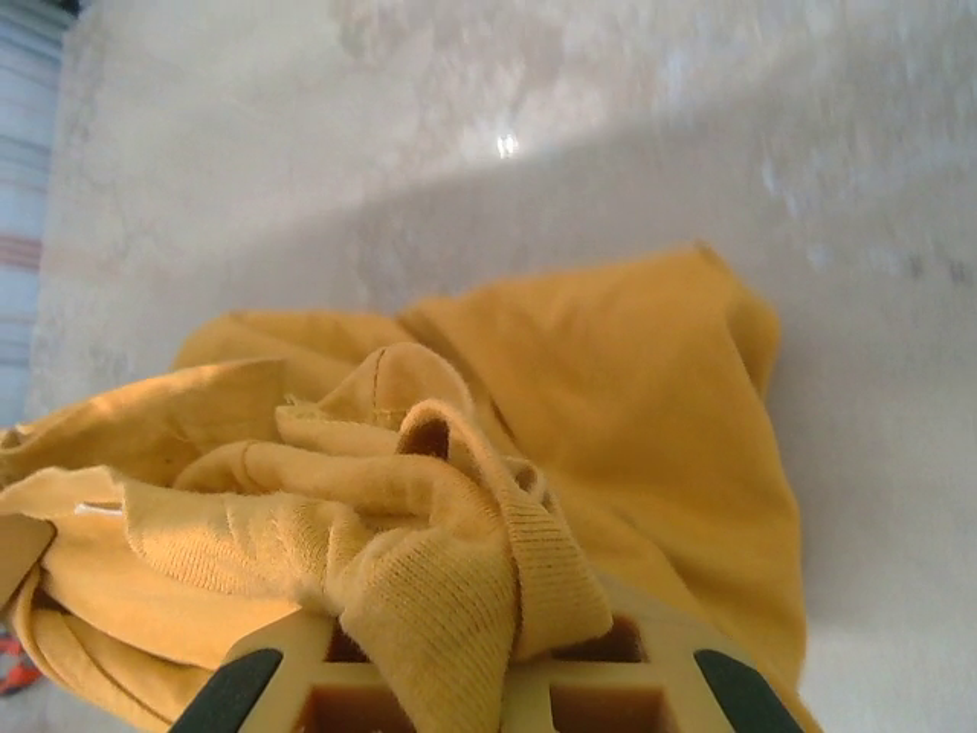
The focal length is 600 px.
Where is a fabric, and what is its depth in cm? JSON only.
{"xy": [629, 408], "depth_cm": 18.5}
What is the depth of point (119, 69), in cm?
52.3
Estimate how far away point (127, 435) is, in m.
0.166
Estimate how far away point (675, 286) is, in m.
0.184
